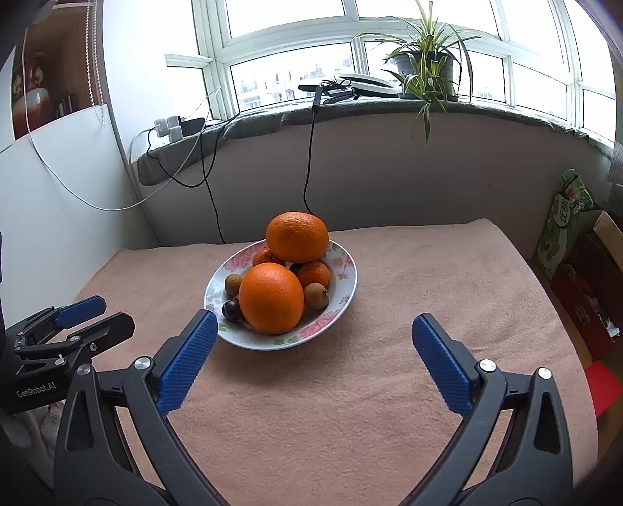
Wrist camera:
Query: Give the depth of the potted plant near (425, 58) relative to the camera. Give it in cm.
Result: Approximately 25.4 cm.
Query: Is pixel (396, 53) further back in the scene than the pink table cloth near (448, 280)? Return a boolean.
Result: True
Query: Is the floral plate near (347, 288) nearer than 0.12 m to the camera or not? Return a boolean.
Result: False
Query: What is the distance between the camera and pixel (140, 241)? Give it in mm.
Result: Approximately 559 mm.
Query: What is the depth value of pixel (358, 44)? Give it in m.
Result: Approximately 0.835 m.
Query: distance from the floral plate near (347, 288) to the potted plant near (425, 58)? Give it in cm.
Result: Approximately 35.9 cm.
